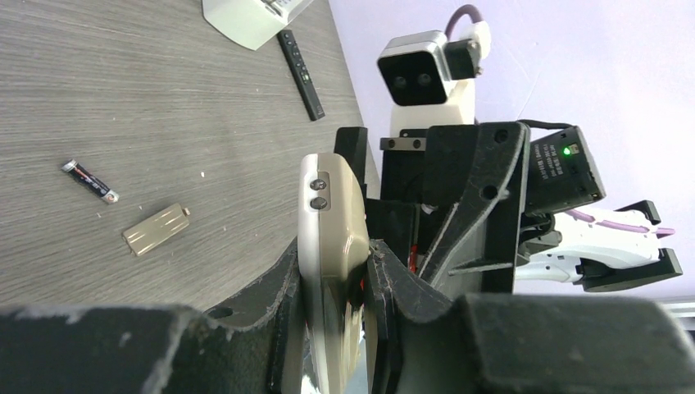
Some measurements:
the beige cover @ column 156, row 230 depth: 12.1in
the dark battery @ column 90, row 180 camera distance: 10.4in
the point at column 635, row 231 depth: 15.9in
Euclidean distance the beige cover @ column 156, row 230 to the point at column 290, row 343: 10.7in
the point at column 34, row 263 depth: 9.1in
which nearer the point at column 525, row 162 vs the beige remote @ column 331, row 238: The beige remote @ column 331, row 238
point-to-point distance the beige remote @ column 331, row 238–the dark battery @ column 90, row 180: 9.9in
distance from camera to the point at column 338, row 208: 4.2in
